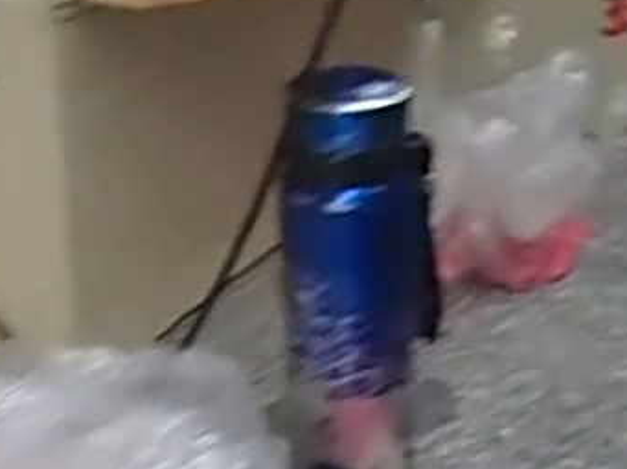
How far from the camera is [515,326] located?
0.925 metres

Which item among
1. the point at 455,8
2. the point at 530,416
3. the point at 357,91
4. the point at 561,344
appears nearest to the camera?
the point at 357,91

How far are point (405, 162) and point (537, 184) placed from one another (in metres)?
0.334

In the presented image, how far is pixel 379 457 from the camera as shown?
0.699 m

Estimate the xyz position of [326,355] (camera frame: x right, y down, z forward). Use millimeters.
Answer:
(7, 70, 663)

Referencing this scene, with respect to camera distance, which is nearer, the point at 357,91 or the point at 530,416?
the point at 357,91

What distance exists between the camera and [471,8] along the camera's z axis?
4.152 ft

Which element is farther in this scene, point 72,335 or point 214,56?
point 214,56

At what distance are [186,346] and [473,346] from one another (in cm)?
29.4

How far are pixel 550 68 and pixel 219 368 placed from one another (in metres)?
0.418

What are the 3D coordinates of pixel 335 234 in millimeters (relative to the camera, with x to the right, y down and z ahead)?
(12, 0, 638)

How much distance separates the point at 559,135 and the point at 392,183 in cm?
35.6

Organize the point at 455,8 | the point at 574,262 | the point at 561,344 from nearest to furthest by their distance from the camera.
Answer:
1. the point at 561,344
2. the point at 574,262
3. the point at 455,8

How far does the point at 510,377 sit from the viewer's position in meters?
0.844

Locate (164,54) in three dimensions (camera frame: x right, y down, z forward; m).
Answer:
(-0.115, -0.139, 0.920)

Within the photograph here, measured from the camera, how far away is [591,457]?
2.518 ft

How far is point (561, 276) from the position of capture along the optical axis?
0.989 metres

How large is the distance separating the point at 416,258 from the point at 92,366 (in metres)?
0.193

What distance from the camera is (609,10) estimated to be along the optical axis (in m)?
1.217

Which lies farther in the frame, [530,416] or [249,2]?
[249,2]

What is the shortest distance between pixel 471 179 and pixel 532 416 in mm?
220

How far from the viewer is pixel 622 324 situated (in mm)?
927

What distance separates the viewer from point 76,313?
2.710ft
